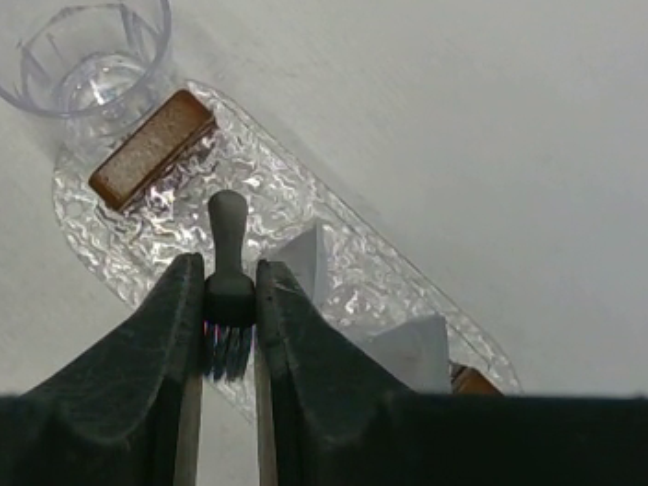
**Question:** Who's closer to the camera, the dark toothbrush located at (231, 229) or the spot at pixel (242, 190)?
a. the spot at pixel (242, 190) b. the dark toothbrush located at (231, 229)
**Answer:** b.

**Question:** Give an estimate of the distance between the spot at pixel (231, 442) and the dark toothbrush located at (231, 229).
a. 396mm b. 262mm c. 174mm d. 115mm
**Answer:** b.

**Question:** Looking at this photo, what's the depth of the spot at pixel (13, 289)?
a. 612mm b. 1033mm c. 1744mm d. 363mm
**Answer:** d.

